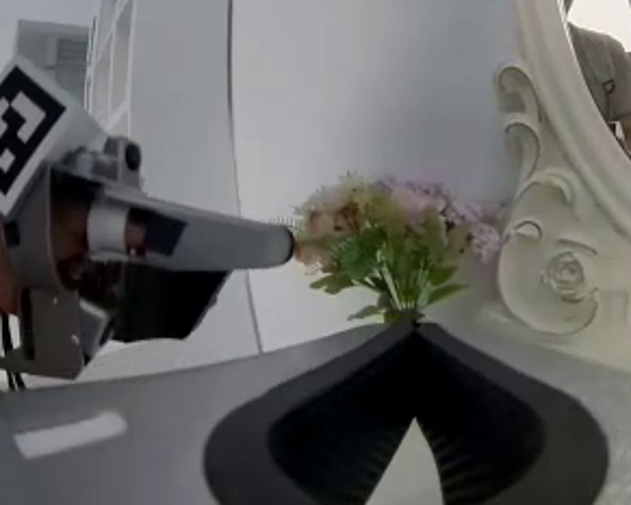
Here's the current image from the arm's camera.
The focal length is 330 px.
Prompt: What depth does the camera see the spot at <276, 191> at?
(1) 408 mm
(2) 1252 mm
(3) 233 mm
(4) 715 mm
Response: (4) 715 mm

Prompt: Along the viewing direction, how far away is the spot at <493, 215>?
(1) 117 mm
(2) 349 mm
(3) 202 mm
(4) 67 mm
Response: (2) 349 mm

Prompt: Camera-to-spot at <367, 35> range?
(1) 260 mm
(2) 440 mm
Response: (2) 440 mm

